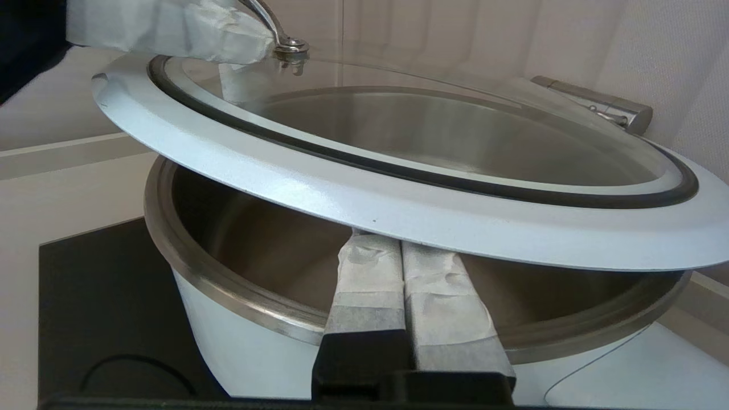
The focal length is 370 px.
**Question:** Looking at this photo, what's the depth of the spot at (364, 274)? No need to be exact.
**Answer:** 9 cm

**Question:** What's the camera depth reading for the spot at (86, 182)? No need to be exact.
**Answer:** 43 cm

**Question:** Order the spot at (182, 367) and the spot at (245, 125) by distance to the camera: which is closest?
**Answer:** the spot at (245, 125)

**Question:** the depth at the spot at (202, 382)? No need to be exact.
**Answer:** 22 cm

**Question:** Measure the straight-line distance from the spot at (202, 382) to the spot at (182, 367). No need to be exact.
**Answer:** 2 cm

**Question:** whats closer to the camera the spot at (271, 311) or the spot at (32, 389)
**Answer:** the spot at (271, 311)

**Question:** How much distance lies between the spot at (245, 125) and the spot at (32, 389), point to point? No need to be exact.
**Answer:** 23 cm

